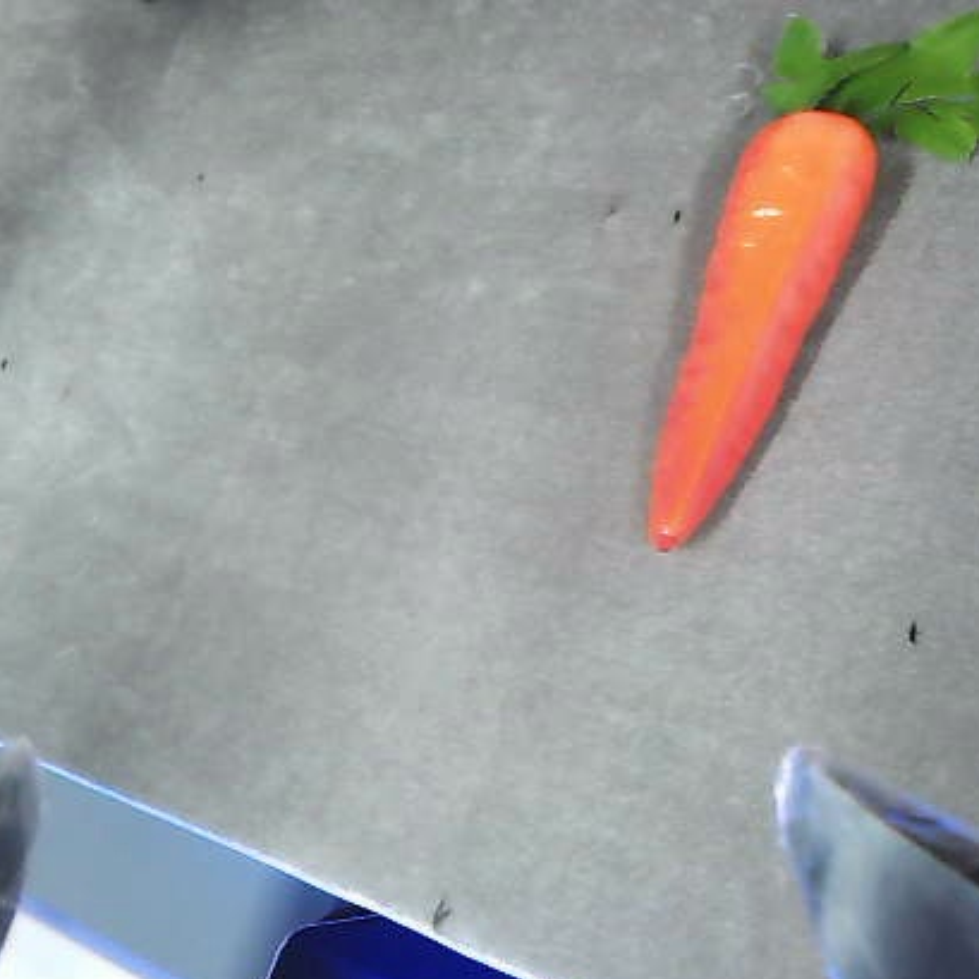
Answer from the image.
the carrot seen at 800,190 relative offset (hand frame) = 11.4 cm to the right, 6.1 cm up, 22.7 cm forward.
